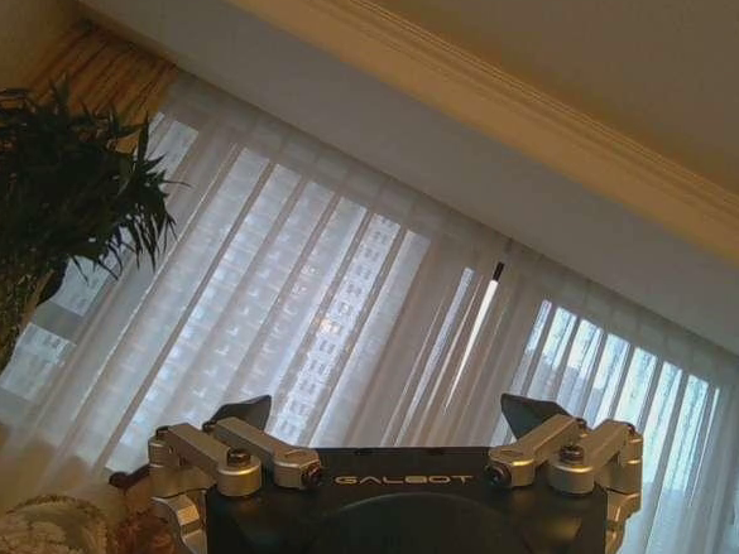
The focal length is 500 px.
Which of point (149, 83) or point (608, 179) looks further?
point (149, 83)

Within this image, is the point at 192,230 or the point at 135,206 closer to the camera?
the point at 135,206

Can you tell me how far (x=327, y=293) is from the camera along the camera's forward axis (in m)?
2.428

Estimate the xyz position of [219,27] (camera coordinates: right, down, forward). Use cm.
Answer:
(-57.3, -95.2, 188.6)

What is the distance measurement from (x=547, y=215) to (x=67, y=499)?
6.290 ft

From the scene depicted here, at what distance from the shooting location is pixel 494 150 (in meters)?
1.835

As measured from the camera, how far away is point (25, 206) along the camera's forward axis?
4.833 ft

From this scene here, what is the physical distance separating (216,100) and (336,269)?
1071 mm

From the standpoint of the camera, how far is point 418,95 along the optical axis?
1.749 m

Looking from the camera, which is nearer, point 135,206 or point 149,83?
point 135,206

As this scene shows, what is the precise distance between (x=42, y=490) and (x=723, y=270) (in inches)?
111.65

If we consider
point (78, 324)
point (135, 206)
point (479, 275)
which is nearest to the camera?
point (135, 206)

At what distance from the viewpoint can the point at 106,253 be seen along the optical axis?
1.679 meters

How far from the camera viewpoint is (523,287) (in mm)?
2647

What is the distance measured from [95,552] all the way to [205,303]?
1274 mm

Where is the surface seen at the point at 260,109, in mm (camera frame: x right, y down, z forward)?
(-513, -790, 2335)

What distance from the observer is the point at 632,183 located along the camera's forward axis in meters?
1.802

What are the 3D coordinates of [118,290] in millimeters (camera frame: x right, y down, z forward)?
(-1168, 64, 2268)

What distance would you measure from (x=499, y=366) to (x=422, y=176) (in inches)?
41.17

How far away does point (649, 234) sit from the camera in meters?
1.871

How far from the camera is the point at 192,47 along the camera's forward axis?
2.096 m

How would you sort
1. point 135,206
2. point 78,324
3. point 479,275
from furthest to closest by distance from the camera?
point 479,275 > point 78,324 > point 135,206

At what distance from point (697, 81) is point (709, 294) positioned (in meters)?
0.966
